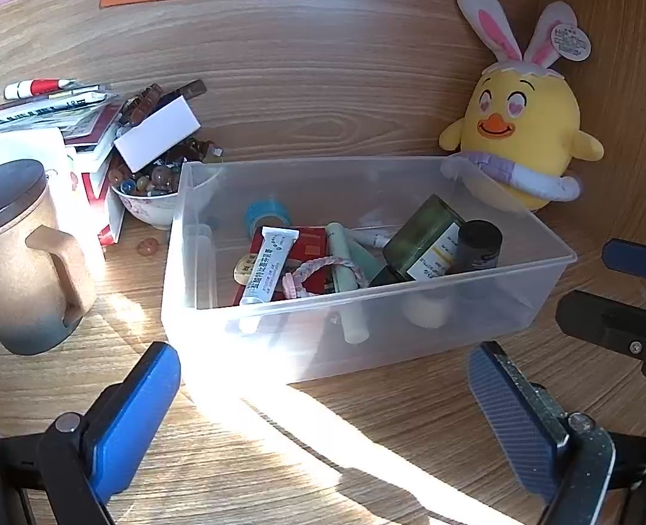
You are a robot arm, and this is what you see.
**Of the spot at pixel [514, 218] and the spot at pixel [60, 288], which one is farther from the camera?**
spot at pixel [514, 218]

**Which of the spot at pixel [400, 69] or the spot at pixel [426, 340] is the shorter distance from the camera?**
spot at pixel [426, 340]

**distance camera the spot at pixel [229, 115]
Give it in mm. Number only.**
354

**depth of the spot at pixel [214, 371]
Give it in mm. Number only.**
182

